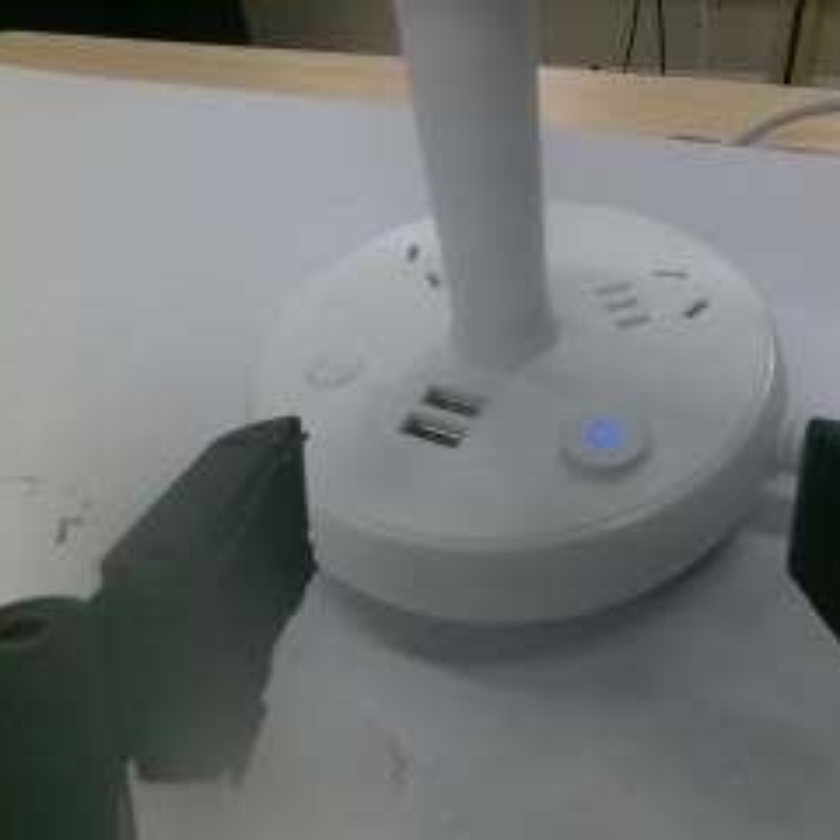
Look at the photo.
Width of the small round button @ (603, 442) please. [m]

0.014 metres

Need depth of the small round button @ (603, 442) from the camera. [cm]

13.8 centimetres

